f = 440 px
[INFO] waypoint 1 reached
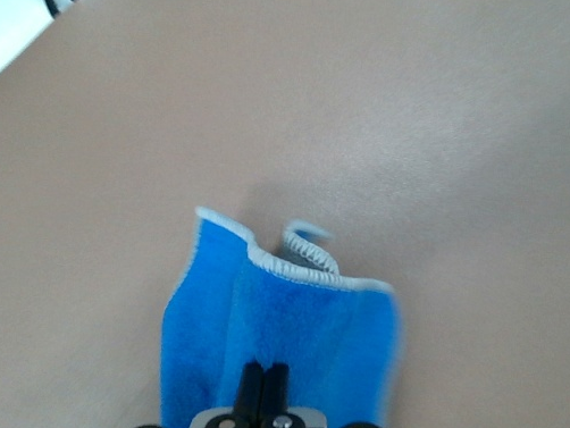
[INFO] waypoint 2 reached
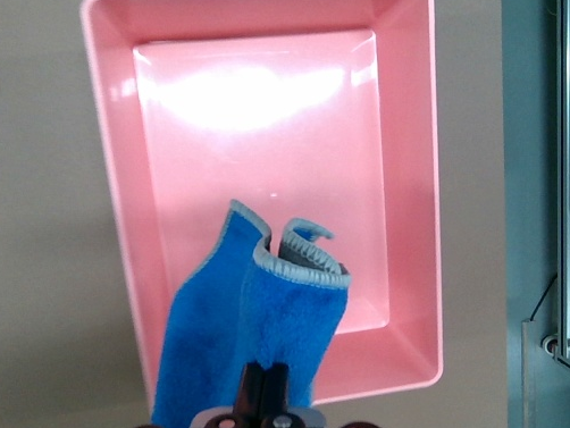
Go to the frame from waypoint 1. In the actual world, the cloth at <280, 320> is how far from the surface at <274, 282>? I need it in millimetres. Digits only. 14
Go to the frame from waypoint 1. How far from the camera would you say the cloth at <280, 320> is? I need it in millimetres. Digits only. 160
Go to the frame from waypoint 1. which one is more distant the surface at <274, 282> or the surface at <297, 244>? surface at <297, 244>
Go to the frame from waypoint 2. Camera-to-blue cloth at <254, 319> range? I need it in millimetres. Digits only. 161
